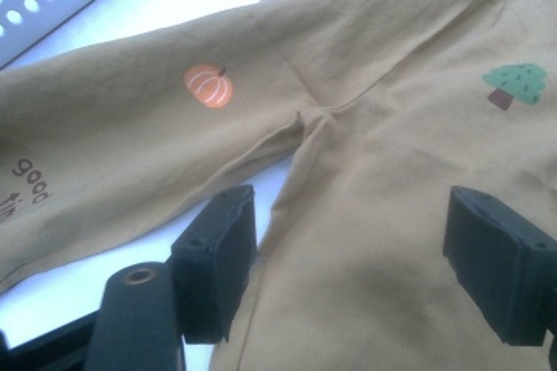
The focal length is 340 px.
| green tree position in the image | (517, 84) |
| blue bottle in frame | N |
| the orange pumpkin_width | 26 millimeters |
